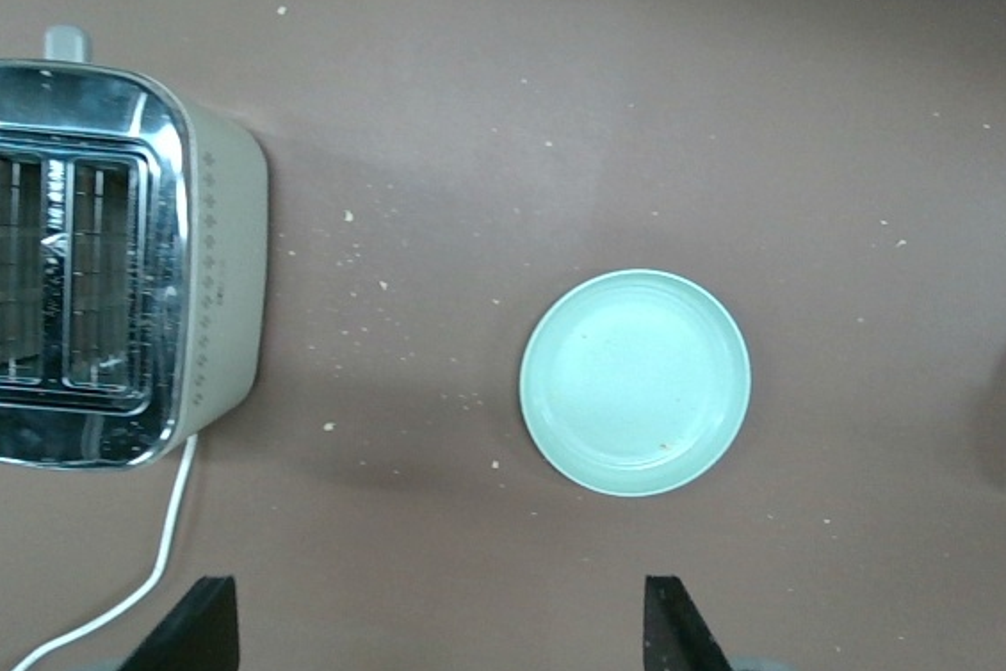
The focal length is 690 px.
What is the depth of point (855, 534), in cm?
63.5
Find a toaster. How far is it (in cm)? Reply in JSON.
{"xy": [98, 205], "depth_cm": 43.2}
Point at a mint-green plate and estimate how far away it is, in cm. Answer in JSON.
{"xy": [636, 362], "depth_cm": 60.6}
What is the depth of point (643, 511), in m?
0.628
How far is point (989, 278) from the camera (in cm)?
60.9
